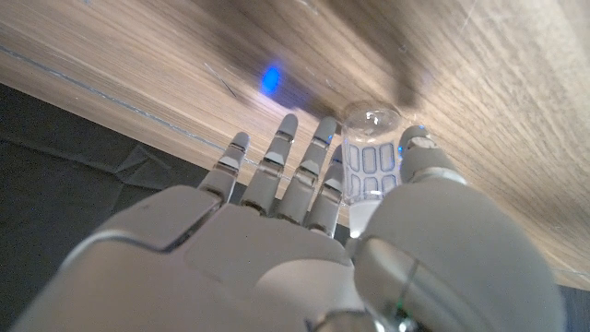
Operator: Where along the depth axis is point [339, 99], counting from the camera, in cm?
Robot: ~15.7 cm
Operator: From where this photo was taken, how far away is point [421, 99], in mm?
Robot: ~134 mm
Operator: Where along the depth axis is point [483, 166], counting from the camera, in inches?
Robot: ~7.1 in
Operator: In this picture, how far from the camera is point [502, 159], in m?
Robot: ~0.164 m
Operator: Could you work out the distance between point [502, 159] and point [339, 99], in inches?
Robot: ~5.5 in
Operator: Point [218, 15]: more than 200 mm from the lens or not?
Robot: No
